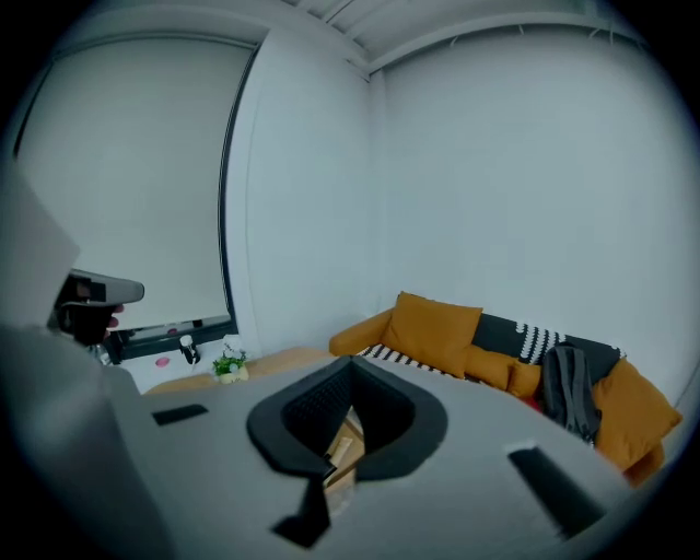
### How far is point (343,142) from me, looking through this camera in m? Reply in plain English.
Somewhere near 0.999 m.

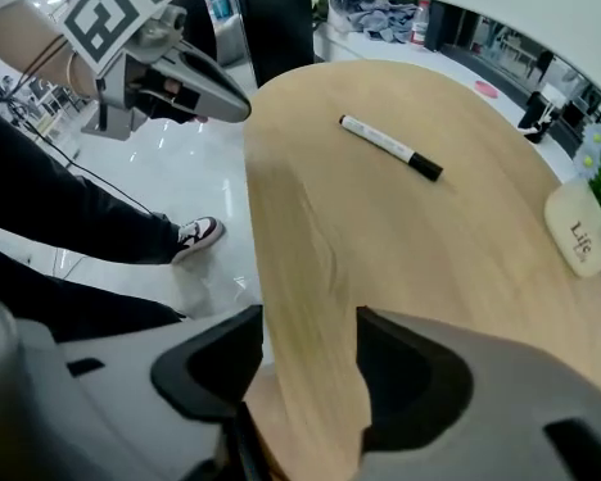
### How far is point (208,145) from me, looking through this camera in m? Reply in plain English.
Somewhere near 0.929 m.

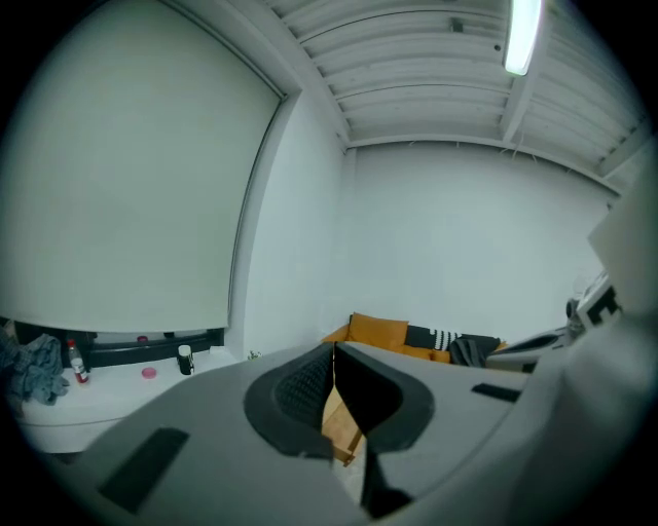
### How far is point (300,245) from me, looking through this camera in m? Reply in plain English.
Somewhere near 1.236 m.

